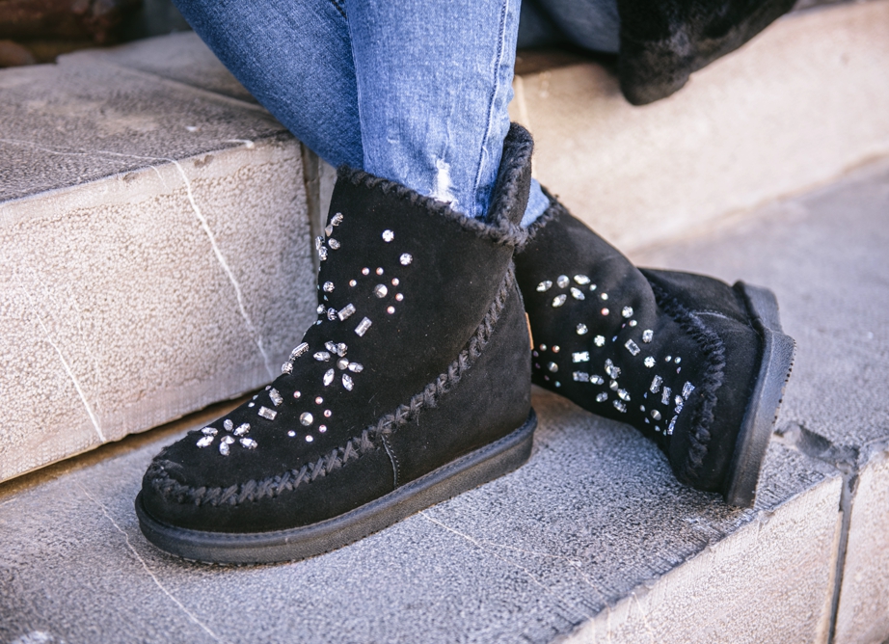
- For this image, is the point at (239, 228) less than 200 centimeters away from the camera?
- Yes.
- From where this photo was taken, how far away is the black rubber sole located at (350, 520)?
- That's 76.1 centimeters.
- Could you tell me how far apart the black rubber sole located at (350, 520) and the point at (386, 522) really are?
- About 3.1 centimeters apart.
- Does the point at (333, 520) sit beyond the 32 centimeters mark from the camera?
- Yes.
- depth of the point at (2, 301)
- Somewhere near 78.5 centimeters.
